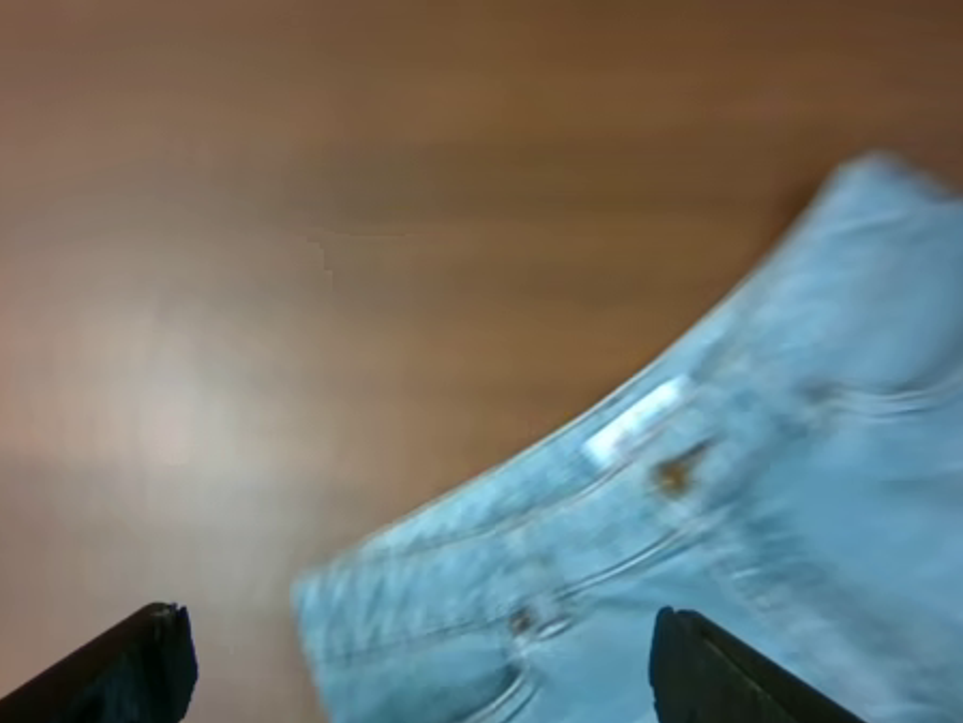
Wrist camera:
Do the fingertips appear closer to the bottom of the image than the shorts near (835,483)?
Yep.

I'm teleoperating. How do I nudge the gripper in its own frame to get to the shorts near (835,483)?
It's 0.176 m to the right, 0.090 m down and 0.180 m forward.

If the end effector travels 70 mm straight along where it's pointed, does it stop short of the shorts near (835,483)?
yep

